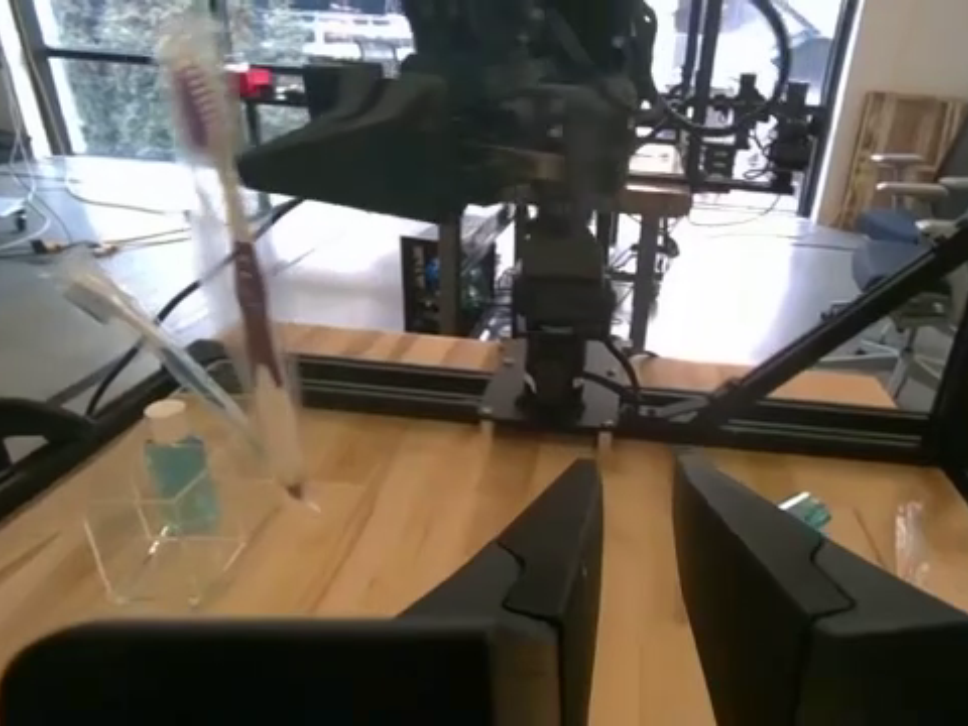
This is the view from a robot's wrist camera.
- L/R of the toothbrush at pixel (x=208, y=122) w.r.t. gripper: left
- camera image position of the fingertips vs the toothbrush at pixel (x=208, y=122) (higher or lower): lower
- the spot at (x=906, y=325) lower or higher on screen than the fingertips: higher
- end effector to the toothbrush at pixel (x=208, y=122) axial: 0.136 meters
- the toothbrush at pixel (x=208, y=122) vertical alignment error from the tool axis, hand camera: up by 0.059 meters
